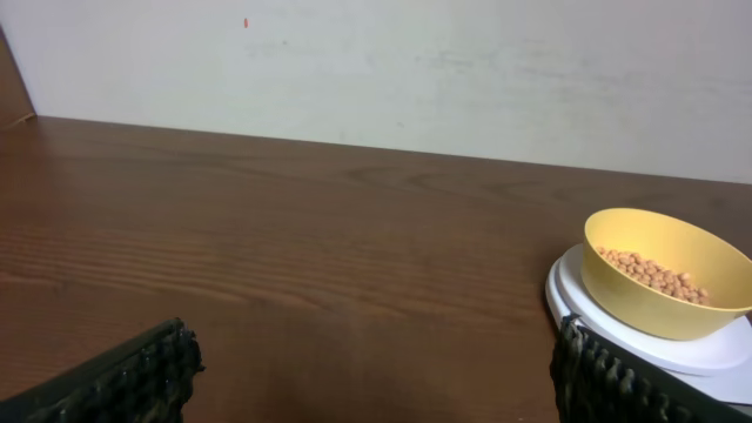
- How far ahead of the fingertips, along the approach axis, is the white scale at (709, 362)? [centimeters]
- about 12 centimeters
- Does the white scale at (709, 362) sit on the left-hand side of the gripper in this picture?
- no
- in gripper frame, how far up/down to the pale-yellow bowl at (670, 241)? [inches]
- 4 inches down
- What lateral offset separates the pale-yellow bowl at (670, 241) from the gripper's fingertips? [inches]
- 10 inches right
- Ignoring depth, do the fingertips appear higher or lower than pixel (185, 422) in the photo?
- higher
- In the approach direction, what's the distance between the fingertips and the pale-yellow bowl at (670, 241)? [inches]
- about 8 inches
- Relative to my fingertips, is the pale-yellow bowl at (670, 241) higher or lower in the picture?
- higher
